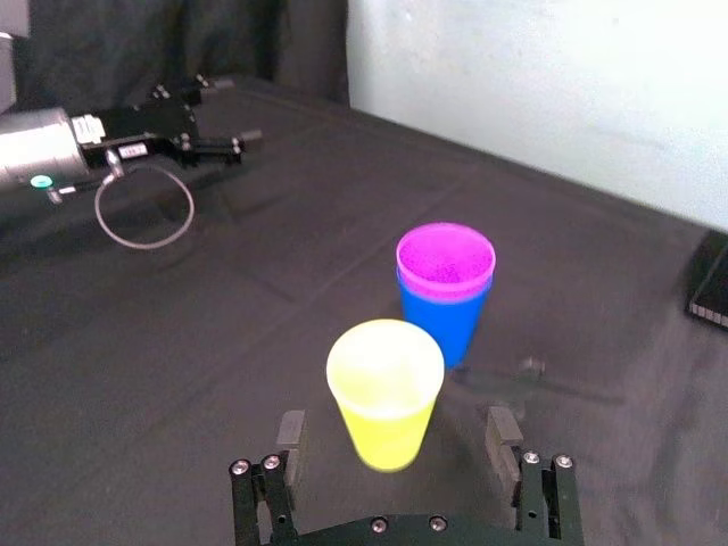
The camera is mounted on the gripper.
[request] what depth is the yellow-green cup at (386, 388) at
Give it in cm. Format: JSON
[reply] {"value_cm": 27.8}
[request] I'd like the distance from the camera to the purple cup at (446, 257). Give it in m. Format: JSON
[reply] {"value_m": 0.330}
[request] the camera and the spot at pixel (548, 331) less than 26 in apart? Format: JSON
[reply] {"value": true}
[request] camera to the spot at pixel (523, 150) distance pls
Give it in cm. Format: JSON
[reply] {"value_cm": 85.0}
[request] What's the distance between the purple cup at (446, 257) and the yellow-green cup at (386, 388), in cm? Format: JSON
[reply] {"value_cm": 10.9}
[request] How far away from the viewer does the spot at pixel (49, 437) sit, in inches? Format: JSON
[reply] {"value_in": 12.3}
